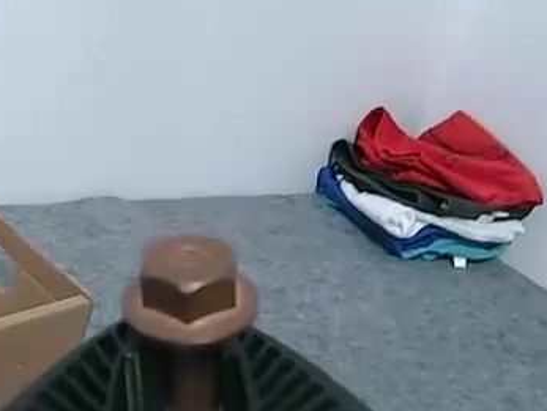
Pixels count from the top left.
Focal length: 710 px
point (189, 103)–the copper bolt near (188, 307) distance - 0.523 m
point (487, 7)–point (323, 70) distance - 0.202 m
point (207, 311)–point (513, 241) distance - 0.694 m
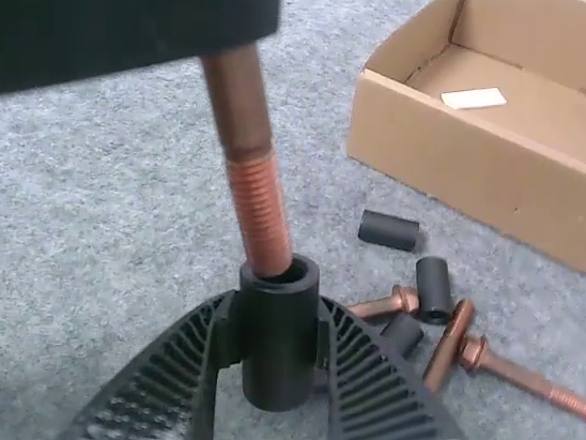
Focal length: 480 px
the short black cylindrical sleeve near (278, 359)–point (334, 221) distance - 0.186 m
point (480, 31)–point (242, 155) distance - 0.378 m
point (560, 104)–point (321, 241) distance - 0.242 m
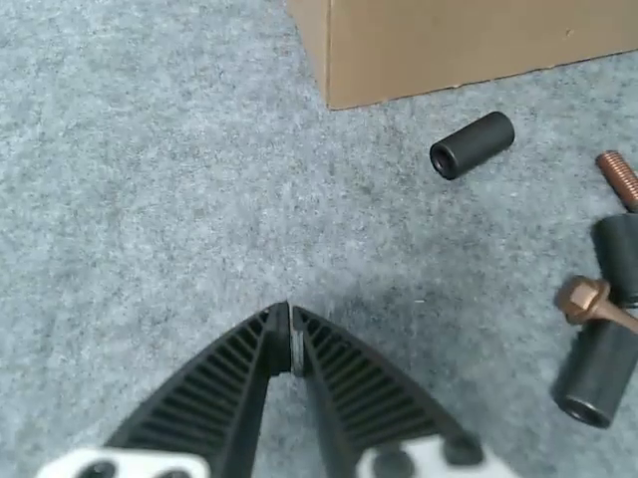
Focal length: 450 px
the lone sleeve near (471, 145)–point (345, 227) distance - 0.065 m
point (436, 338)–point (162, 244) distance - 0.119 m
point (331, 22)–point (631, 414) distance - 0.186 m
